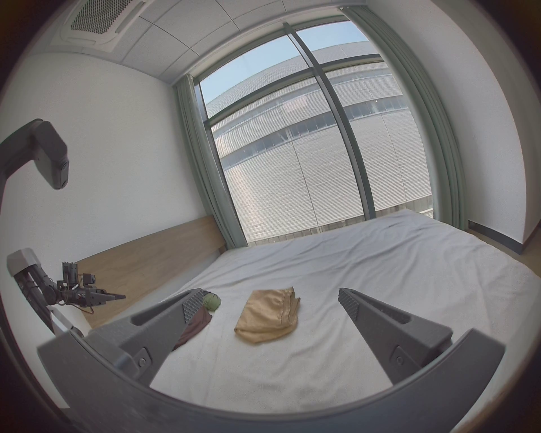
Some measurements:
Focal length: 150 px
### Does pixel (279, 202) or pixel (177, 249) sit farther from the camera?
In this photo, of pixel (279, 202) and pixel (177, 249), the more distant one is pixel (279, 202).

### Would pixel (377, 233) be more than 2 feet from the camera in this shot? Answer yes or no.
yes

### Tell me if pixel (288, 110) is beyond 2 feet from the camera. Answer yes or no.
yes

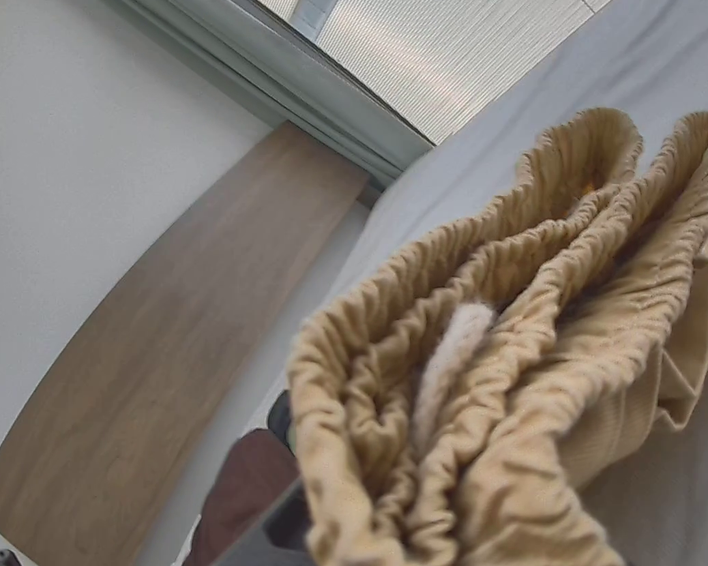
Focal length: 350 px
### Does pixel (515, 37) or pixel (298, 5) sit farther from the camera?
In this photo, of pixel (515, 37) and pixel (298, 5), the more distant one is pixel (298, 5).

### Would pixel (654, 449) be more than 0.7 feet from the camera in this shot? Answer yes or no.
no

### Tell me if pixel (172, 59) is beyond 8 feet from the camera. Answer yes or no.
no

